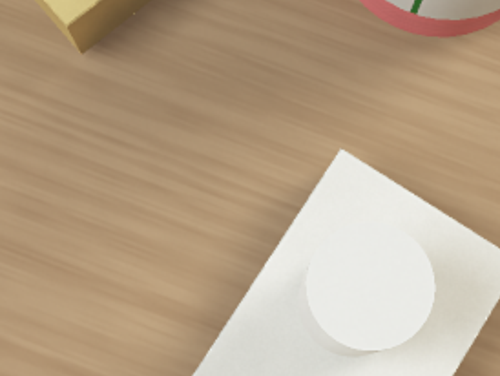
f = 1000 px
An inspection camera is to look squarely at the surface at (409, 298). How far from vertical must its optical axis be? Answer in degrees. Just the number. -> 0
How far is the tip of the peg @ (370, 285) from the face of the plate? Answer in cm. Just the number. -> 4.5
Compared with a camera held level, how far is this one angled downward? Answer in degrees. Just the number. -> 79
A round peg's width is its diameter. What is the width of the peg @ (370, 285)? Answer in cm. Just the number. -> 2.9
